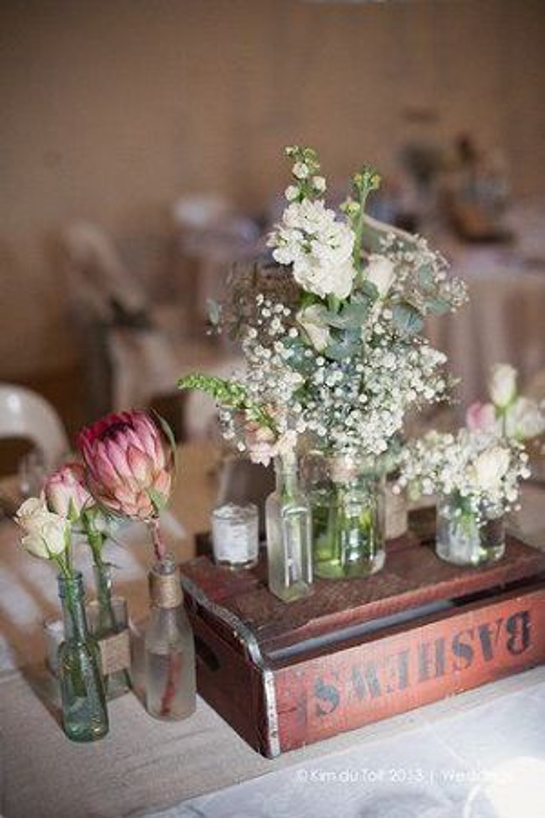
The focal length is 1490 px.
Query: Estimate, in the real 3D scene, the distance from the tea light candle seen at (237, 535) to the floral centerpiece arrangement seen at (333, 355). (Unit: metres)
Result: 0.26 metres or so.
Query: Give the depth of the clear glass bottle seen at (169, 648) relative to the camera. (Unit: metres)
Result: 1.62 metres from the camera.
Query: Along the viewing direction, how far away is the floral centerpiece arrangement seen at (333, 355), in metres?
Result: Close to 1.60 metres.
